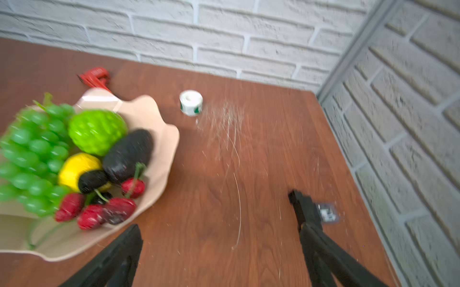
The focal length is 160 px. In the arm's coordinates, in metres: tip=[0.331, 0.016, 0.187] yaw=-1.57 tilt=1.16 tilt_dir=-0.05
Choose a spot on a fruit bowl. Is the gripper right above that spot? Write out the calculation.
Fruit bowl: pixel (69, 241)
Where the gripper would land: (206, 261)
Gap right in the picture ≈ -0.158 m
Gap up in the picture ≈ 0.013 m
Picture right, in the arm's axes = (cos(yaw), sin(yaw)) = (cos(-1.57), sin(-1.57)) = (0.001, -1.000)
Picture up, in the arm's axes = (-sin(yaw), cos(yaw)) = (1.000, 0.001)
Move = gap right × picture right + gap up × picture up = -0.158 × (0.001, -1.000) + 0.013 × (1.000, 0.001) = (0.013, 0.158) m
Target = tip + move = (0.331, 0.016) + (0.013, 0.158) = (0.344, 0.174) m
Distance to move = √(0.013² + 0.158²) = 0.159 m
Lined up (within 0.02 m)? 0.159 ≥ 0.02, so no
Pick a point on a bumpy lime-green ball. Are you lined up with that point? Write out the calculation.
Bumpy lime-green ball: pixel (98, 128)
Where the gripper would land: (206, 261)
Gap right in the picture ≈ -0.174 m
Gap up in the picture ≈ 0.148 m
Picture right, in the arm's axes = (cos(yaw), sin(yaw)) = (cos(-1.57), sin(-1.57)) = (0.001, -1.000)
Picture up, in the arm's axes = (-sin(yaw), cos(yaw)) = (1.000, 0.001)
Move = gap right × picture right + gap up × picture up = -0.174 × (0.001, -1.000) + 0.148 × (1.000, 0.001) = (0.148, 0.174) m
Target = tip + move = (0.331, 0.016) + (0.148, 0.174) = (0.479, 0.190) m
Distance to move = √(0.148² + 0.174²) = 0.228 m
Lined up (within 0.02 m)? 0.228 ≥ 0.02, so no
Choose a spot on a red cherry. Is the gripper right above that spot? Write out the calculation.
Red cherry: pixel (90, 220)
Where the gripper would land: (206, 261)
Gap right in the picture ≈ -0.143 m
Gap up in the picture ≈ 0.033 m
Picture right, in the arm's axes = (cos(yaw), sin(yaw)) = (cos(-1.57), sin(-1.57)) = (0.001, -1.000)
Picture up, in the arm's axes = (-sin(yaw), cos(yaw)) = (1.000, 0.001)
Move = gap right × picture right + gap up × picture up = -0.143 × (0.001, -1.000) + 0.033 × (1.000, 0.001) = (0.033, 0.143) m
Target = tip + move = (0.331, 0.016) + (0.033, 0.143) = (0.364, 0.159) m
Distance to move = √(0.033² + 0.143²) = 0.147 m
Lined up (within 0.02 m)? 0.147 ≥ 0.02, so no
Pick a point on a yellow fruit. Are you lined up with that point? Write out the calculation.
Yellow fruit: pixel (82, 162)
Where the gripper would land: (206, 261)
Gap right in the picture ≈ -0.184 m
Gap up in the picture ≈ 0.102 m
Picture right, in the arm's axes = (cos(yaw), sin(yaw)) = (cos(-1.57), sin(-1.57)) = (0.001, -1.000)
Picture up, in the arm's axes = (-sin(yaw), cos(yaw)) = (1.000, 0.001)
Move = gap right × picture right + gap up × picture up = -0.184 × (0.001, -1.000) + 0.102 × (1.000, 0.001) = (0.102, 0.184) m
Target = tip + move = (0.331, 0.016) + (0.102, 0.184) = (0.433, 0.200) m
Distance to move = √(0.102² + 0.184²) = 0.210 m
Lined up (within 0.02 m)? 0.210 ≥ 0.02, so no
